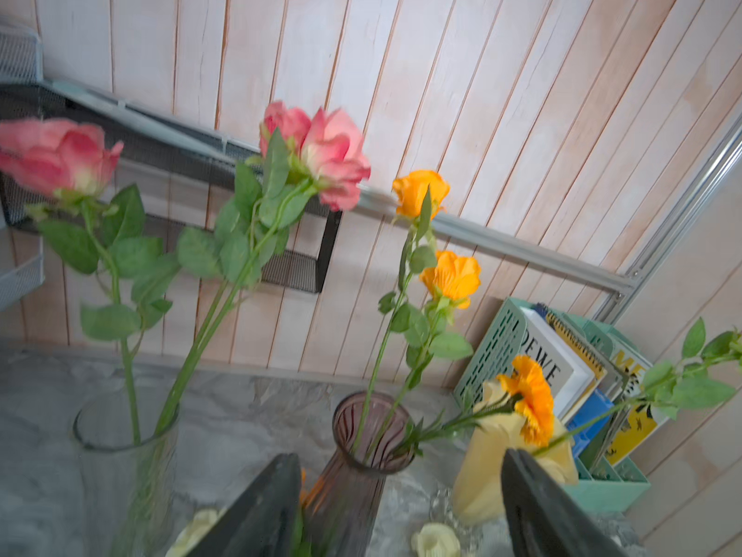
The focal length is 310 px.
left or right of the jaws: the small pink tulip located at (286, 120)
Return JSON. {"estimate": "left"}
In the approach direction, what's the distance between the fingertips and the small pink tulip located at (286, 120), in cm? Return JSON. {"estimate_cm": 26.1}
